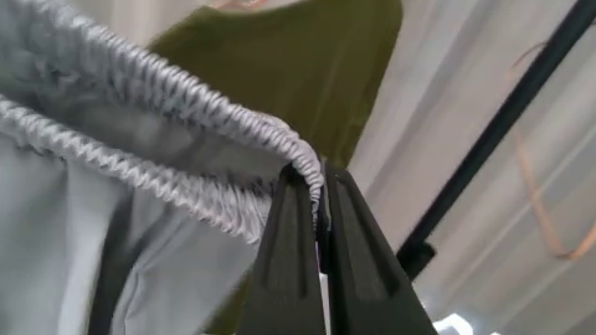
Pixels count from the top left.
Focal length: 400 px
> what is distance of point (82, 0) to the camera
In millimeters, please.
1150
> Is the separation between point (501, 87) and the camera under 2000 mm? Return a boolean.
true
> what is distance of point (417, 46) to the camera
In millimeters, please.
1039
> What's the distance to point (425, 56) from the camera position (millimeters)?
1045
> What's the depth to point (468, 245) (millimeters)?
1293
